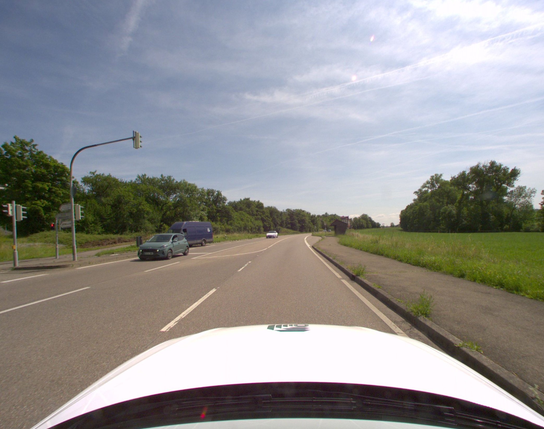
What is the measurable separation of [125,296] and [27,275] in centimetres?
722

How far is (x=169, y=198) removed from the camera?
48053mm

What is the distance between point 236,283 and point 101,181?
135ft

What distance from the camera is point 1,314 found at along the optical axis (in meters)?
5.10

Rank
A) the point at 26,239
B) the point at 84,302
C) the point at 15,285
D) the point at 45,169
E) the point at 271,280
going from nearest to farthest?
the point at 84,302 → the point at 271,280 → the point at 15,285 → the point at 26,239 → the point at 45,169

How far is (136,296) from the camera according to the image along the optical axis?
6.17 meters

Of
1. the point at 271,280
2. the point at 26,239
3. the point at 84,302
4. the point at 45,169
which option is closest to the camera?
the point at 84,302

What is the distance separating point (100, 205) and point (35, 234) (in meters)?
8.85

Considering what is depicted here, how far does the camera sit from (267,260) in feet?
42.1

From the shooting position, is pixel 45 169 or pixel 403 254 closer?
pixel 403 254

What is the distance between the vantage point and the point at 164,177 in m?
49.2

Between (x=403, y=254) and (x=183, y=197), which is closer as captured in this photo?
(x=403, y=254)

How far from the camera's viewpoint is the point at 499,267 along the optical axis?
17.3ft

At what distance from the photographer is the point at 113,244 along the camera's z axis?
32996mm

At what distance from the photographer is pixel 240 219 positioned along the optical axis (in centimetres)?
7240

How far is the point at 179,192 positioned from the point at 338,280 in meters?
48.8

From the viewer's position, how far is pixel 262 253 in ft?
55.0

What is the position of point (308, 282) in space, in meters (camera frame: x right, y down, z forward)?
(1.08, 1.94, 7.19)

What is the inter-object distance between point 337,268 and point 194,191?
151ft

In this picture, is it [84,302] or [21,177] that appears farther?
[21,177]

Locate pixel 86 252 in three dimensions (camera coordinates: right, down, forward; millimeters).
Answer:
(-18772, 3845, 26631)

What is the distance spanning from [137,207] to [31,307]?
39.1 m

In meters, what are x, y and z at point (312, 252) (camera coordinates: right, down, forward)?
(2.76, 2.54, 16.74)
